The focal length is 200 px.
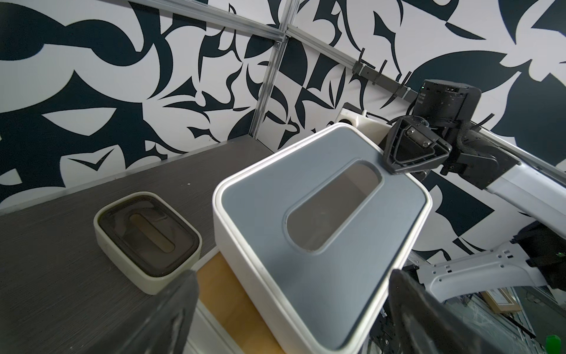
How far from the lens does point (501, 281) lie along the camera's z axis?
0.388 m

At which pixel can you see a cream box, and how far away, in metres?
[147,242], 0.381 metres

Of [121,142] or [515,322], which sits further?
[515,322]

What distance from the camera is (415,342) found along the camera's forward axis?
7.8 cm

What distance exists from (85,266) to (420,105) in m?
0.639

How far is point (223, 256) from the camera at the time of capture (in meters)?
0.160

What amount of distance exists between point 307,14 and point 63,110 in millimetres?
752

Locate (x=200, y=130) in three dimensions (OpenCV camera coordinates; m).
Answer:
(-0.327, -0.140, 0.735)

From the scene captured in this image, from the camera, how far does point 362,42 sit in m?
0.669

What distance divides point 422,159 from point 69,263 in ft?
1.964

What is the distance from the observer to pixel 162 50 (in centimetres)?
48.7

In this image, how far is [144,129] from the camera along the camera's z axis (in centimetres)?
55.8

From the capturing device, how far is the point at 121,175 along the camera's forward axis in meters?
0.559

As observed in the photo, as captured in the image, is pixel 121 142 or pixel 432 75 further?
pixel 432 75

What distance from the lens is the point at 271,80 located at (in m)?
0.878

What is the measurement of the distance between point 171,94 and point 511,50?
0.910 m

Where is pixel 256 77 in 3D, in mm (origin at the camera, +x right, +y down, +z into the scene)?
(-132, -365, 831)

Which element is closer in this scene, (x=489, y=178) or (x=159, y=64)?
(x=489, y=178)
